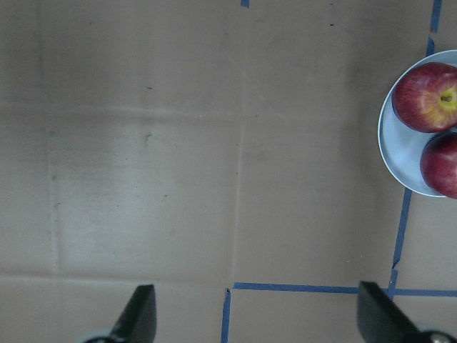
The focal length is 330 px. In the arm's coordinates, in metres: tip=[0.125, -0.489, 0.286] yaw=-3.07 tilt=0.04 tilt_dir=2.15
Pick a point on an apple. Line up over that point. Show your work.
Apple: at (424, 96)
Going straight down, the gripper lands at: (236, 187)
Offset right in the image: about 0.201 m
Offset up in the image: about 0.108 m
Image right, in the arm's axes = (cos(yaw), sin(yaw)) = (cos(-3.07), sin(-3.07)) = (-0.997, -0.072)
Image up, in the arm's axes = (-sin(yaw), cos(yaw)) = (0.072, -0.997)
Move = offset right * image right + offset up * image up = 0.201 * (-0.997, -0.072) + 0.108 * (0.072, -0.997) = (-0.193, -0.122) m
Goal = tip + move = (0.125, -0.489) + (-0.193, -0.122) = (-0.068, -0.611) m
Length of the move = sqrt((-0.193)^2 + (-0.122)^2) = 0.228 m
Already lined up (within 0.02 m)? 0.228 >= 0.02, so no
